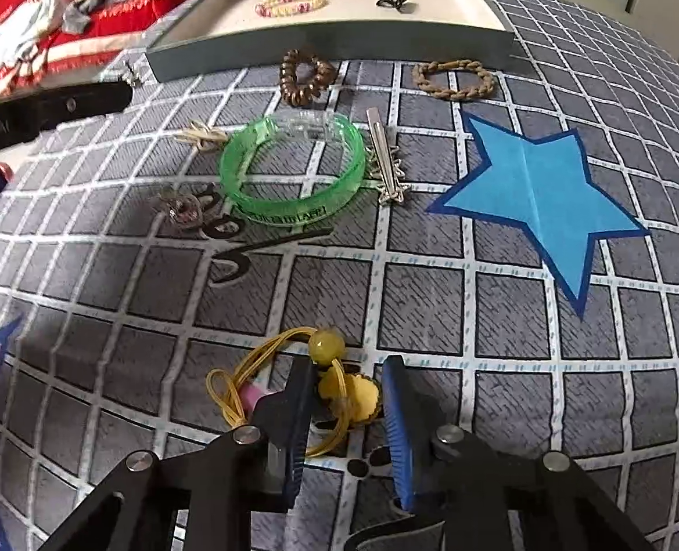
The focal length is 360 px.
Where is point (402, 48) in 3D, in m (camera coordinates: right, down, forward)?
(0.045, -0.166, 0.220)

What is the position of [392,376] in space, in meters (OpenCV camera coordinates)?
(0.016, 0.030, 0.103)

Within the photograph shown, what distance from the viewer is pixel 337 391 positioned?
117 mm

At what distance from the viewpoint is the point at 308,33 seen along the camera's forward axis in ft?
0.700

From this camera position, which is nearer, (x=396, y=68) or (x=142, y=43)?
(x=396, y=68)

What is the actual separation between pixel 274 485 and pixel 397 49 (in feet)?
0.877

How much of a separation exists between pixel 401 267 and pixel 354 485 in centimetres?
8.9

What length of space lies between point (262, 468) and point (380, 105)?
20.5cm

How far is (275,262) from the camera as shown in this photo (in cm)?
15.5

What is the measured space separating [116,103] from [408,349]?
18.0cm

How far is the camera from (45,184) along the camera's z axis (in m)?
0.212

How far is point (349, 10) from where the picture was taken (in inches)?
11.13

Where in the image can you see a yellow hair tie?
[338, 381]

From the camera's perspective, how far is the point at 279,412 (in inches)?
3.31

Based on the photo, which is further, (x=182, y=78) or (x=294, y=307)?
(x=182, y=78)

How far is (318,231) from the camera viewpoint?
0.530ft

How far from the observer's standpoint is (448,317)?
139 mm
